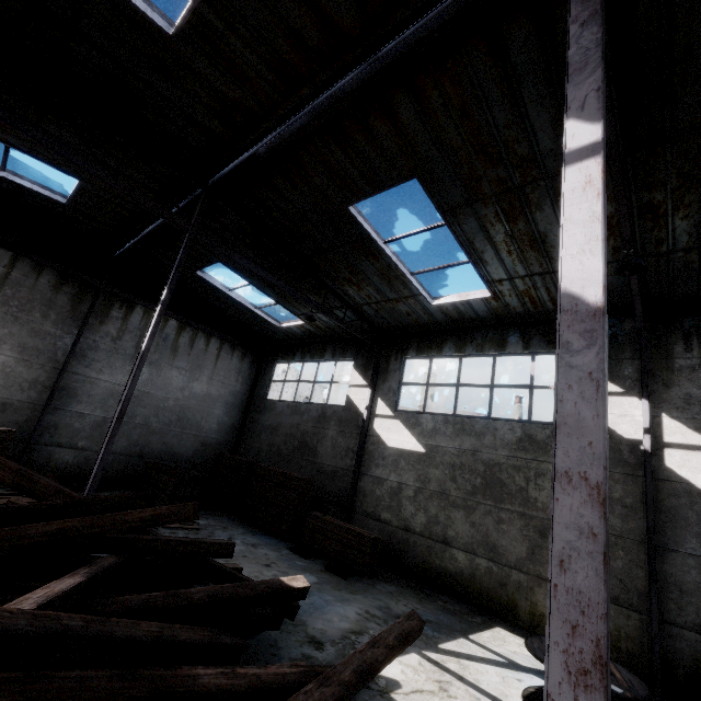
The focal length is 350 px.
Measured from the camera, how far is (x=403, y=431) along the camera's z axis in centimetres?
1202

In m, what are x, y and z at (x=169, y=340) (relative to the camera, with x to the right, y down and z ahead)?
(-8.13, -0.47, 15.73)

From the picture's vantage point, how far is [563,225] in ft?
8.12

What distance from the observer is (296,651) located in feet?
17.7

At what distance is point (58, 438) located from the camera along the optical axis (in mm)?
12734

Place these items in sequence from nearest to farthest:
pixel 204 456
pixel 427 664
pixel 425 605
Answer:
pixel 427 664 → pixel 425 605 → pixel 204 456

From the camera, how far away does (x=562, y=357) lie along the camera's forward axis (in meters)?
2.18

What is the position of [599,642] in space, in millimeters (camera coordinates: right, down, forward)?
(1173, 1374, 1649)

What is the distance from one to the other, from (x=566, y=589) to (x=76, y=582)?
4.33 m

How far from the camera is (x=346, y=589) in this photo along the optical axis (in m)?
8.30

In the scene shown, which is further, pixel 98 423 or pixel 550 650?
pixel 98 423

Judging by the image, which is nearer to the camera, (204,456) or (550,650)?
(550,650)

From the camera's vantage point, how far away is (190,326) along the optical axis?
53.9ft

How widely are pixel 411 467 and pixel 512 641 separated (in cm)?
483

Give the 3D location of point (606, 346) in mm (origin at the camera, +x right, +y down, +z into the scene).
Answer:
(1518, -23, 2080)

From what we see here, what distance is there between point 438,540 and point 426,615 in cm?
240

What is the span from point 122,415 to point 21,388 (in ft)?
27.2

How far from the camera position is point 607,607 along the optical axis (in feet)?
5.49

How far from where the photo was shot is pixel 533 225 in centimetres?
737

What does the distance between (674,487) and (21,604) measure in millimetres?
10513

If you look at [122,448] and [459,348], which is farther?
[122,448]

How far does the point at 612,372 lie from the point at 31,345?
18.1 metres

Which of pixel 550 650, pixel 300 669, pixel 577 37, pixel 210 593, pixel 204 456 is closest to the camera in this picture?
pixel 550 650
